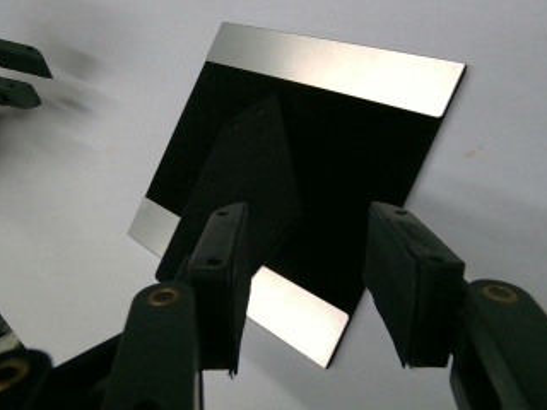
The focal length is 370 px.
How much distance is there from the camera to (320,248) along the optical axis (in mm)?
188

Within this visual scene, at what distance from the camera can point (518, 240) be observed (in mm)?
153

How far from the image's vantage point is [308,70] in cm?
20.9

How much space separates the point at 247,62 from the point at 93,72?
0.491ft

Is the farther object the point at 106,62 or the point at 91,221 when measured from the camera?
the point at 106,62

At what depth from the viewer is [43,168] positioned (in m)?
0.307

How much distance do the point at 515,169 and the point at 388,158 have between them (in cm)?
5.3

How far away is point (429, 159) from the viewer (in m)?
0.174

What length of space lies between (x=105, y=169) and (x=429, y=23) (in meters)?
0.231

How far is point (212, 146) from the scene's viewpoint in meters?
0.226

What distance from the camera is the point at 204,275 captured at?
0.237 feet

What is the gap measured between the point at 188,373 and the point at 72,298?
0.837 ft

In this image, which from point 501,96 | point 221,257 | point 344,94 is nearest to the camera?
point 221,257

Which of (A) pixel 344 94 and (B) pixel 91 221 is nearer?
(A) pixel 344 94

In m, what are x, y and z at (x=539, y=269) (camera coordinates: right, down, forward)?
(0.107, 0.026, 0.148)

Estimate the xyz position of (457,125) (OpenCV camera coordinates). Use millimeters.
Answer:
(86, -37, 172)

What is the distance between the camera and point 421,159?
0.569 ft
